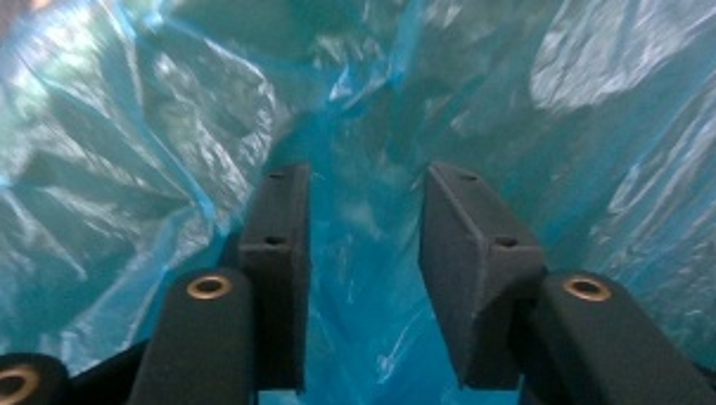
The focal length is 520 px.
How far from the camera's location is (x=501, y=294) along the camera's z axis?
3.01 inches

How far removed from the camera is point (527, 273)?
0.247 feet

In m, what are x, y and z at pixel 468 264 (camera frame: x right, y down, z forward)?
(0.017, 0.010, 0.081)

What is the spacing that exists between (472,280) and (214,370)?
41 millimetres

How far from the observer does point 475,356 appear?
82 mm

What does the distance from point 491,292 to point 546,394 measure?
15 millimetres

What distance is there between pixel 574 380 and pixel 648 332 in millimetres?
11

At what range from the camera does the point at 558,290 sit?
2.74 inches

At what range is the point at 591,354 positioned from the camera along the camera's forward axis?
0.192ft

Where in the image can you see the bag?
[589,84]

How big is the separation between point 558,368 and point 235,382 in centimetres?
3.8

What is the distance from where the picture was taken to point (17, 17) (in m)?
1.082

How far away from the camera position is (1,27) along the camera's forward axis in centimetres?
108.0

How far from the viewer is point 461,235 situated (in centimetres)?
8.5

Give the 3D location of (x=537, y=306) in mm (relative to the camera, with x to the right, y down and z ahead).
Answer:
(24, 14, 71)
